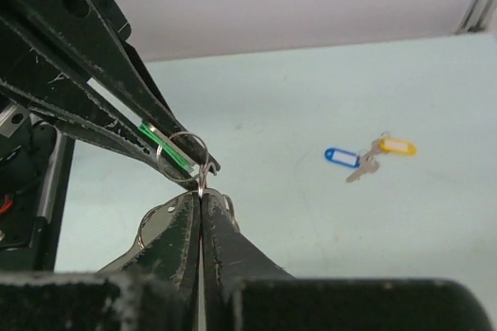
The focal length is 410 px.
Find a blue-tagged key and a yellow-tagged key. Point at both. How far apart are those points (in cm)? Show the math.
Blue-tagged key: at (338, 156), depth ≈ 54.4 cm
Yellow-tagged key: at (391, 145), depth ≈ 54.9 cm
Difference in the image plane ≈ 7.5 cm
Depth difference = 54.9 - 54.4 = 0.5 cm
Total distance = √(difference in the image plane² + depth difference²) = √(7.5² + 0.5²) = 7.5 cm
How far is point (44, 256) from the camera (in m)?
0.481
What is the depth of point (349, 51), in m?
0.684
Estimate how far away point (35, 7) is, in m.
0.123
